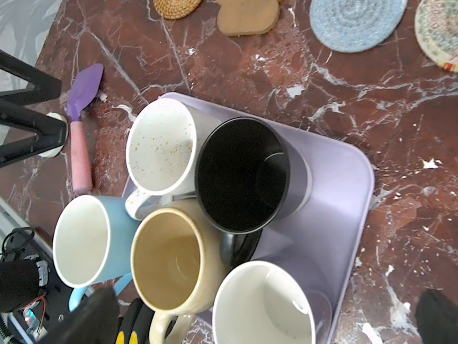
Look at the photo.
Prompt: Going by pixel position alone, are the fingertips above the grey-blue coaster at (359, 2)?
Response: No.

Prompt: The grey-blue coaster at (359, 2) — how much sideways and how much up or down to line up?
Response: 112 mm right, 53 mm up.

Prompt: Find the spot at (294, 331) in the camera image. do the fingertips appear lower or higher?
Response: Higher.

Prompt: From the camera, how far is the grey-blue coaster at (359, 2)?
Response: ~337 mm.

